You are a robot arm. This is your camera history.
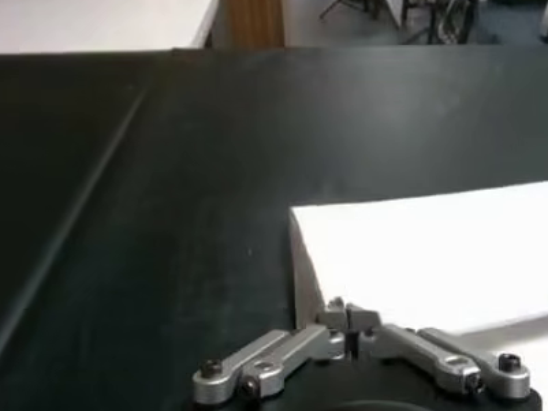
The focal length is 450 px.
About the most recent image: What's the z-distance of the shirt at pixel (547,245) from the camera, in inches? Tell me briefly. Maybe 10.5 inches.
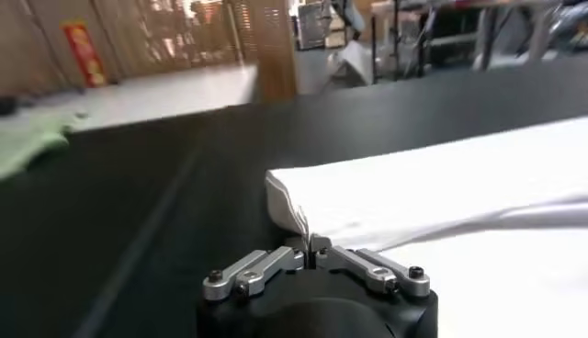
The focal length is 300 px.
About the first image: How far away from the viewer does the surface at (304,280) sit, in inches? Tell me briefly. Estimated at 11.0 inches.
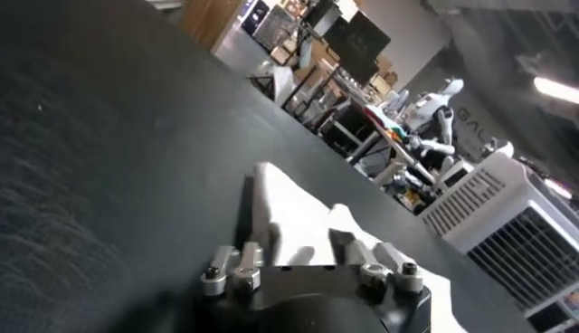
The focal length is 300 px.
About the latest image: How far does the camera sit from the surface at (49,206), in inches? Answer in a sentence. The depth is 6.1 inches.
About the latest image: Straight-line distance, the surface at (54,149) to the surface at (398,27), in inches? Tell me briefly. 298.7 inches
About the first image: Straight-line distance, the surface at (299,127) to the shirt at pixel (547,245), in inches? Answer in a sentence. The distance is about 9.6 inches.
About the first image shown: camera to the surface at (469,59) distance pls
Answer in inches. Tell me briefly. Depth: 21.0 inches.
